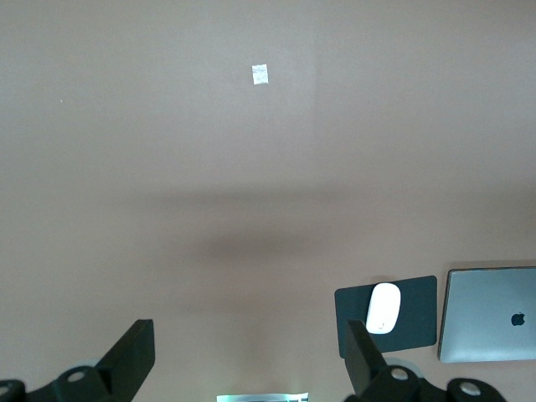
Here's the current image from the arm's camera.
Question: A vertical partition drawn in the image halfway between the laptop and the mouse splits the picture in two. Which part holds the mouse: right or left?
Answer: Left

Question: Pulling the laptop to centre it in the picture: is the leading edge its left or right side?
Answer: Left

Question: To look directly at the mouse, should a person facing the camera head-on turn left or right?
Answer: Left

